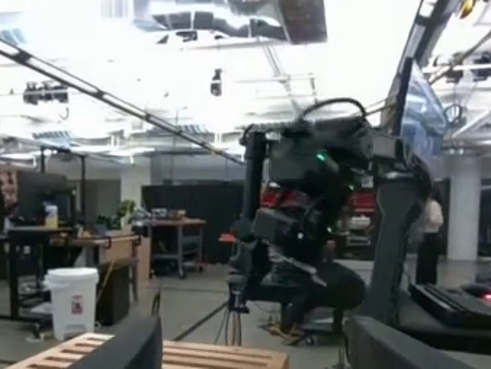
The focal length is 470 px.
Turned upside down by a half turn, would the image show the white bin near (70,281) in its right half? -> yes
Compared with panning left, does panning the camera right carry more or less chance of the white bin near (70,281) blocking the middle of the view? -> less
